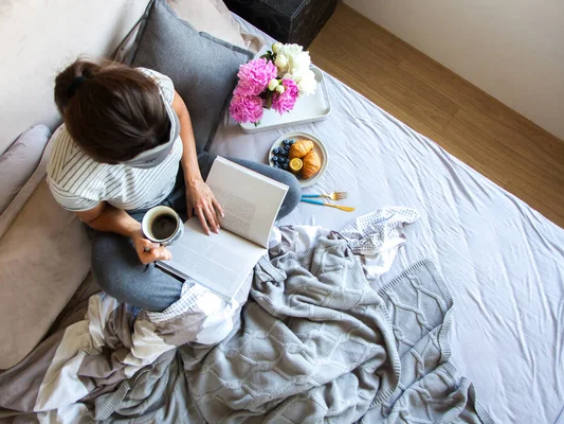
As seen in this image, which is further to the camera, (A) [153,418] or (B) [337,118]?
(B) [337,118]

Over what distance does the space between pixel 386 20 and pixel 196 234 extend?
158 centimetres

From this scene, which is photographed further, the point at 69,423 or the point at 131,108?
the point at 69,423

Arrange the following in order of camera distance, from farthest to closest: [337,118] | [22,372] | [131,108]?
1. [337,118]
2. [22,372]
3. [131,108]

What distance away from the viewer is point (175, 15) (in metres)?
1.30

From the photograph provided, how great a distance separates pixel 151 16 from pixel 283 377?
1133 millimetres

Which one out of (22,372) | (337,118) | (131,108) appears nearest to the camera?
(131,108)

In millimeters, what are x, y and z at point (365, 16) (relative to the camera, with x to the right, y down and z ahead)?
(434, -1017, 2129)

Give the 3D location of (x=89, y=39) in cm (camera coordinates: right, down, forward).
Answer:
(-57, -51, 119)

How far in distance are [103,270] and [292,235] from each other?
563 millimetres

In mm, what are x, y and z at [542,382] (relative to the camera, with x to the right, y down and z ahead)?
(729, 476, 1160)

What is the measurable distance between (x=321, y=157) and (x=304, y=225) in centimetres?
25

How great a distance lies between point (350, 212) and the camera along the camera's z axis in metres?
1.36

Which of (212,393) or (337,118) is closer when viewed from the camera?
(212,393)

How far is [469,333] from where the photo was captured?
121 centimetres

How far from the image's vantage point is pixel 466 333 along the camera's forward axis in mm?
1211

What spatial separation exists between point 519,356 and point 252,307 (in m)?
0.78

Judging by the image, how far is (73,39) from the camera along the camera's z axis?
3.73 ft

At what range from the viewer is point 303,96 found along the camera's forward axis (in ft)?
4.86

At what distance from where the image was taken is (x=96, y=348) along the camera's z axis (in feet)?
3.48

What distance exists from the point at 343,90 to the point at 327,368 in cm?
98

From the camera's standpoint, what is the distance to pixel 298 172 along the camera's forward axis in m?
1.37

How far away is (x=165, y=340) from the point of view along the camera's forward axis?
40.5 inches
